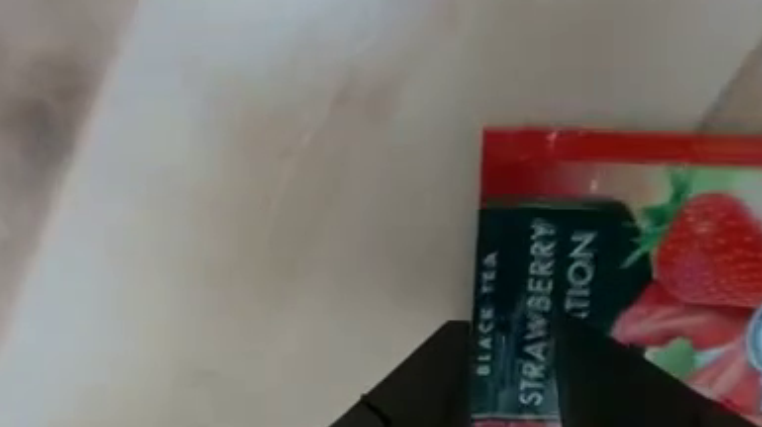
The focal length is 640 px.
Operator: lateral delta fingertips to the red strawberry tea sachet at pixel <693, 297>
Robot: Right 3.0 cm
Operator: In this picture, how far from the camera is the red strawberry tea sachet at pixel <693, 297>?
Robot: Approx. 11.0 cm
